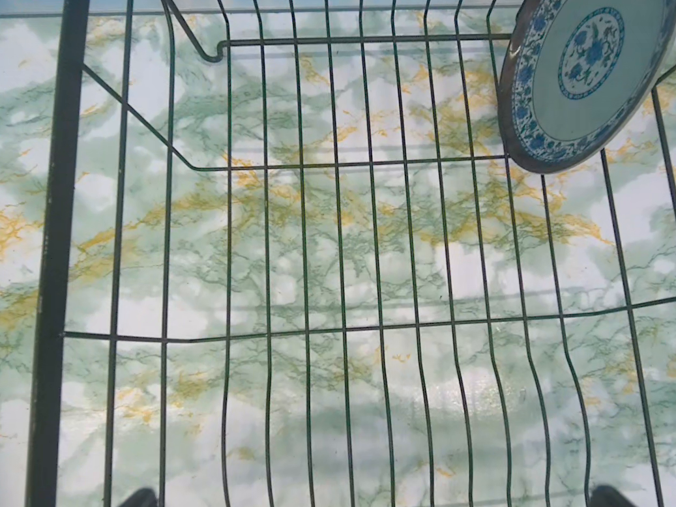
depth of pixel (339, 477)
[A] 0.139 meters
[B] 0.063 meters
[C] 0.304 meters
C

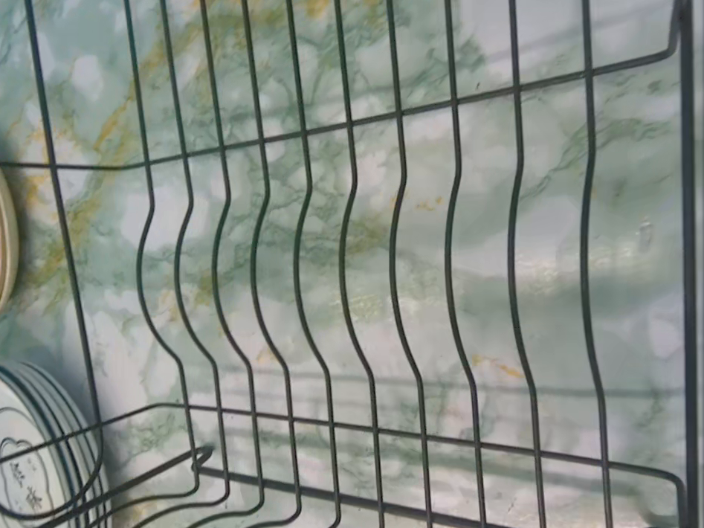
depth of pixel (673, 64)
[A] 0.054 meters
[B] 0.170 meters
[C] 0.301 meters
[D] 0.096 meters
B

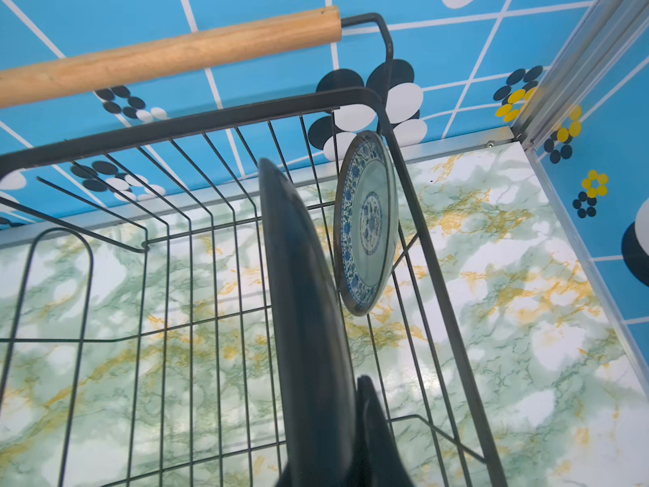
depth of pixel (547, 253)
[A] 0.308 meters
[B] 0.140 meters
A

